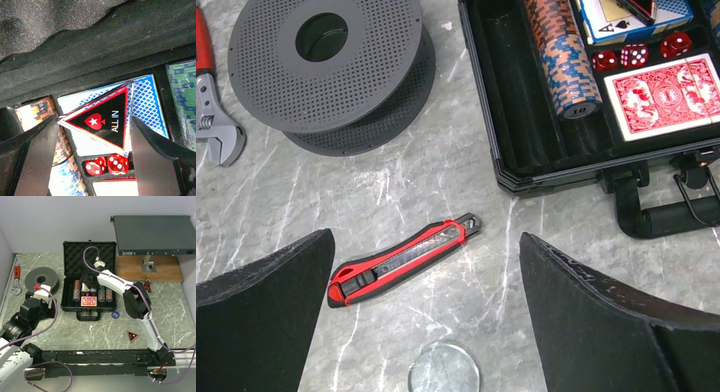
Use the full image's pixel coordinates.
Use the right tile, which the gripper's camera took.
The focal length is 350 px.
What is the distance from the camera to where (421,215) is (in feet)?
1.139

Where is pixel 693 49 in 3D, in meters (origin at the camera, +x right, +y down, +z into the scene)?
(0.211, -0.132, 0.327)

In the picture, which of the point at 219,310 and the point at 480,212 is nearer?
the point at 219,310

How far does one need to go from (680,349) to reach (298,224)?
369 millimetres

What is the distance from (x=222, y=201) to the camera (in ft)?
1.241

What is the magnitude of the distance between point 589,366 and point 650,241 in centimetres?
27.3

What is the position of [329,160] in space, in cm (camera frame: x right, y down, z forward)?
(-13.8, -3.8, 37.3)

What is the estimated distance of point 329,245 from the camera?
0.143 metres

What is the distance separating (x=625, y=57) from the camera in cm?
33.4

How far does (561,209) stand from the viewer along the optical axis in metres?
0.332

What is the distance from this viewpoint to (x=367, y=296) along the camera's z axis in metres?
0.325

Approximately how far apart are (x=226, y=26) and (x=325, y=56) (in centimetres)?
19.5

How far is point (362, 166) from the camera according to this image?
1.203ft

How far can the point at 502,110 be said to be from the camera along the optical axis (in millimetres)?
322

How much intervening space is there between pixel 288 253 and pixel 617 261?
0.942 ft

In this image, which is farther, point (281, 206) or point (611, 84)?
point (281, 206)

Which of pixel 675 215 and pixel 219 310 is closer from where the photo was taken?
pixel 219 310
